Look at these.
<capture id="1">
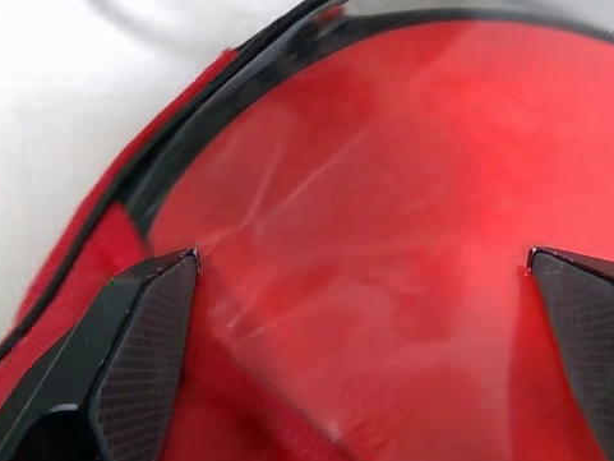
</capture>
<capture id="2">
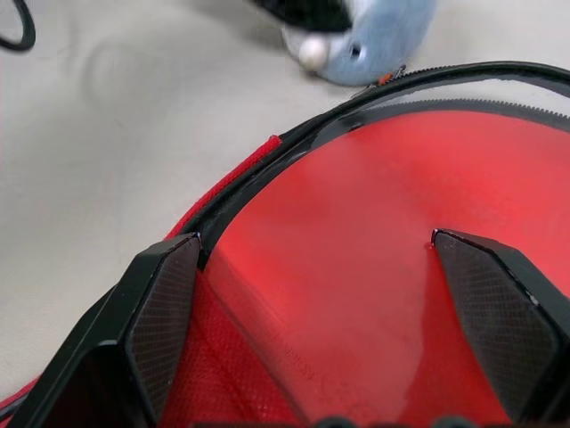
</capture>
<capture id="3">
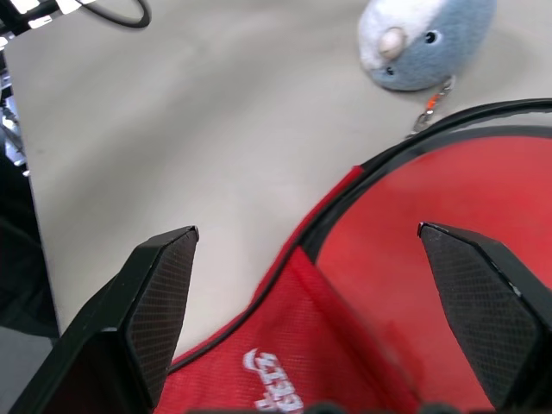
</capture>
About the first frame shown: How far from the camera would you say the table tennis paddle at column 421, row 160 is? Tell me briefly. 11.5 cm, roughly.
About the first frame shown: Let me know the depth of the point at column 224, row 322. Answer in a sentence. It's roughly 9.7 cm from the lens.
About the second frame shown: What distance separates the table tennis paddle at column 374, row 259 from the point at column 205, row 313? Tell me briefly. About 5.0 cm, straight-line.
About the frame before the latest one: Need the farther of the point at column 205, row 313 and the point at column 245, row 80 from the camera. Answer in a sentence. The farther one is the point at column 245, row 80.
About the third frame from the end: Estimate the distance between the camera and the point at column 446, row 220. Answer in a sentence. I'd estimate 11.0 cm.
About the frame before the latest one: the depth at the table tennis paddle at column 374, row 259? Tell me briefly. 10.3 cm or so.
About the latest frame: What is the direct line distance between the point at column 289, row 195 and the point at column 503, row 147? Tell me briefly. Straight line: 11.9 cm.
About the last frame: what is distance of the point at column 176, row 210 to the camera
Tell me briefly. About 21.2 cm.
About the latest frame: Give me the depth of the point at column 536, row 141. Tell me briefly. 18.1 cm.
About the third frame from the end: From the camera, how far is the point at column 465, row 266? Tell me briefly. 10.6 cm.
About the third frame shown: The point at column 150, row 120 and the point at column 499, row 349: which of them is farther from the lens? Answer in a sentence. The point at column 150, row 120 lies farther out.
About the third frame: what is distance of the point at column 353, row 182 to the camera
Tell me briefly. Roughly 19.1 cm.
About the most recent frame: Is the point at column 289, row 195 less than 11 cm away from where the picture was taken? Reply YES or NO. NO
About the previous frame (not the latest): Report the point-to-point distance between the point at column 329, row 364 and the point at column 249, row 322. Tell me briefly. 2.3 cm or so.
